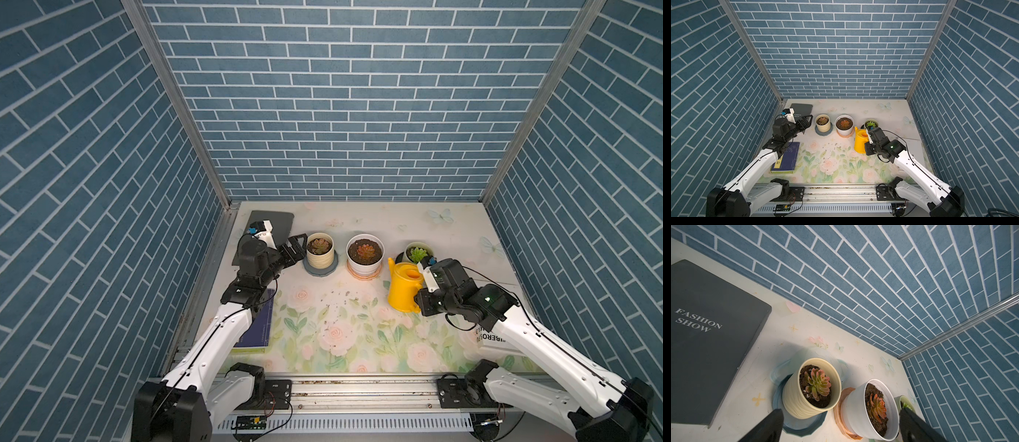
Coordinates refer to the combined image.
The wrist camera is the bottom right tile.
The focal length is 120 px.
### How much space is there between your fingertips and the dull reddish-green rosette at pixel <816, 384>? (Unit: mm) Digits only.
169

